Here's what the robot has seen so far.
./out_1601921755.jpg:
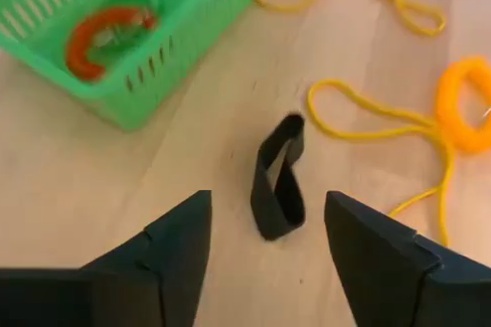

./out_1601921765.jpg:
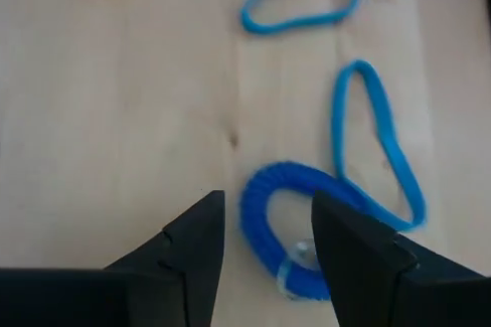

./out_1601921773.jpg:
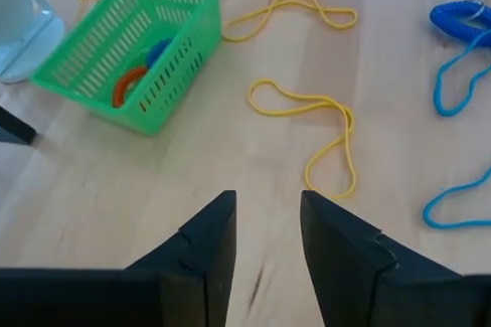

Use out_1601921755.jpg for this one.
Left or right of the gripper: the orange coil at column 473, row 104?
right
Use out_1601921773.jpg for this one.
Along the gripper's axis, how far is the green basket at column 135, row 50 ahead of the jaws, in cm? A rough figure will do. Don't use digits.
twenty-six centimetres
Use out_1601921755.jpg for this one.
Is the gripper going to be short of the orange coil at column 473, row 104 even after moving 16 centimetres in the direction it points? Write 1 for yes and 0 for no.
0
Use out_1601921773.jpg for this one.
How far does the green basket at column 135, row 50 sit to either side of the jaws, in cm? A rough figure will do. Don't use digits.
twelve centimetres left
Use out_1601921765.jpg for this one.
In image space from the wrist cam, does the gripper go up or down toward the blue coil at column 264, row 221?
down
